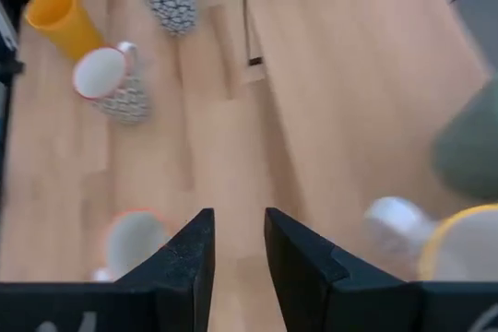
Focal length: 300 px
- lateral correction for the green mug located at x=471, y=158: right
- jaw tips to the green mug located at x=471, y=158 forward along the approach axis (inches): 4.3
